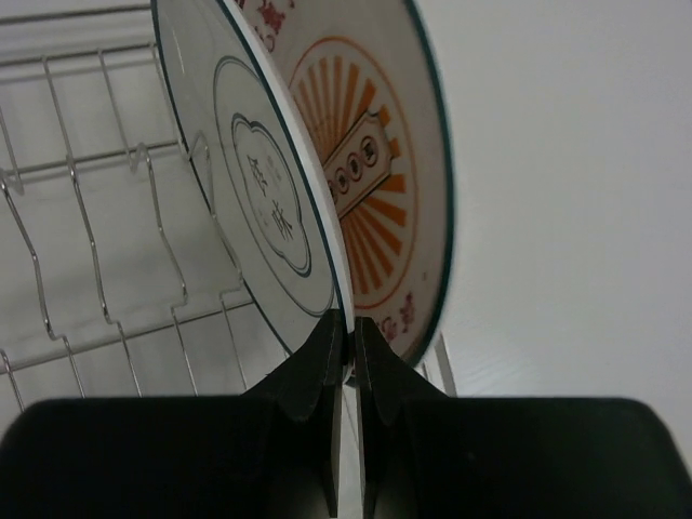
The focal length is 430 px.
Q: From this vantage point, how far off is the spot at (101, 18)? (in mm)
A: 274 mm
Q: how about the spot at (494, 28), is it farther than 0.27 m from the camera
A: Yes
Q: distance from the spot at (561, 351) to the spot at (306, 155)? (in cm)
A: 32.2 cm
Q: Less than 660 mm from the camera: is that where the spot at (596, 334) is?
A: Yes
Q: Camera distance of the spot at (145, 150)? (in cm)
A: 27.7 cm
